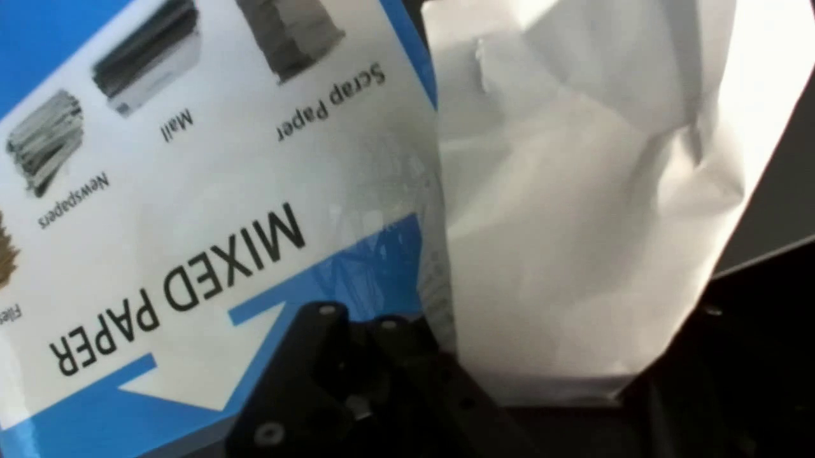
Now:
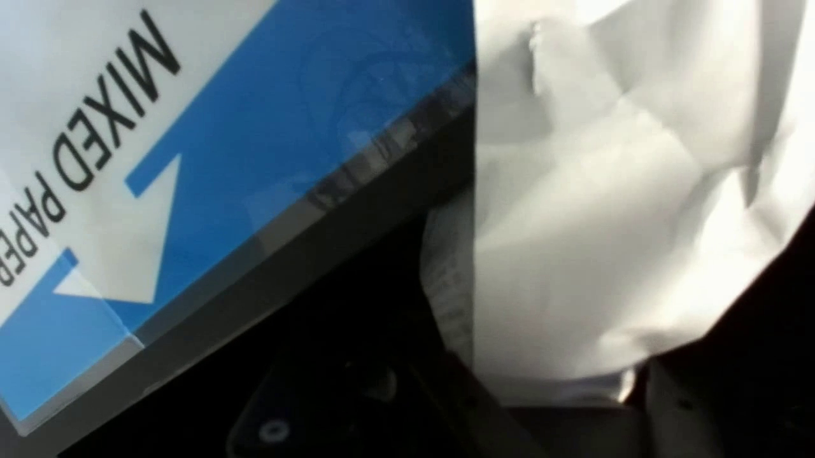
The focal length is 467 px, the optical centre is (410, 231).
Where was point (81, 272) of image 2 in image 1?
[156, 375]
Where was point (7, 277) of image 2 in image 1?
[71, 368]
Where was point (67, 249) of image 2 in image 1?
[149, 354]
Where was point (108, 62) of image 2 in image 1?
[243, 228]
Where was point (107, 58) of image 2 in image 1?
[243, 226]
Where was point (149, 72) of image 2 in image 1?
[277, 242]
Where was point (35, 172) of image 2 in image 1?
[141, 289]
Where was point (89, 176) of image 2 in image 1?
[194, 302]
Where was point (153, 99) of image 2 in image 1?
[274, 260]
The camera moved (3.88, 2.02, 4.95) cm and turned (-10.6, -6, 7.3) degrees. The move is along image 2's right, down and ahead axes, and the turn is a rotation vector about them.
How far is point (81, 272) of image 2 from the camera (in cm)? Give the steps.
Same point in image 1: (156, 375)
Lens distortion: small
With the camera's turn undone = (156, 375) rotated by (10.6, 6, -7.3) degrees = (238, 305)
Shift in x = 238 - 81 = 157 px
Pixels from centre = 238 - 410 = -172 px
Depth = (focal length × move right - pixels from centre × move ahead) / shift = (467 × 3.88 - (-172) × 4.95) / 157 = (1811.96 - (-851.4)) / 157 = 2663.36 / 157 = 17.0 cm
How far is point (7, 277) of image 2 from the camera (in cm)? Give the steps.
Same point in image 1: (71, 368)
Lens distortion: small
With the camera's turn undone = (71, 368) rotated by (10.6, 6, -7.3) degrees = (165, 307)
Shift in x = 165 - 7 = 158 px
Pixels from centre = 165 - 410 = -245 px
Depth = (focal length × move right - pixels from centre × move ahead) / shift = (467 × 3.88 - (-245) × 4.95) / 158 = (1811.96 - (-1212.75)) / 158 = 3024.71 / 158 = 19.1 cm
